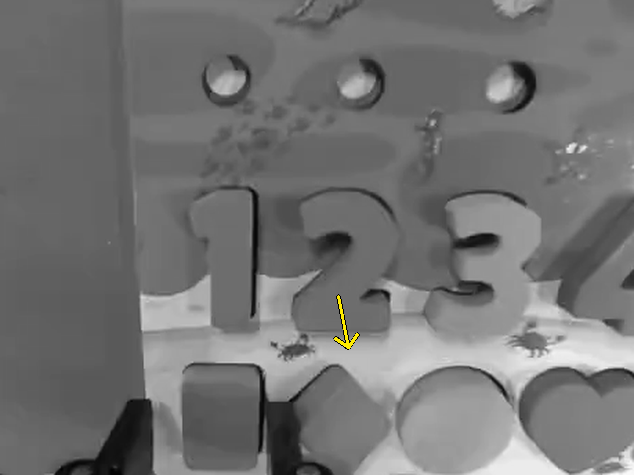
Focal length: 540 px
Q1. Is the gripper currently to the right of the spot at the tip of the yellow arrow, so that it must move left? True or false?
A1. False.

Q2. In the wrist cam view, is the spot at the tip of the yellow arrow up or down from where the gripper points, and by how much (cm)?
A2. up 2.5

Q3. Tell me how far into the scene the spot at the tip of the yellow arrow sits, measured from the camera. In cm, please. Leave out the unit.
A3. 15.1

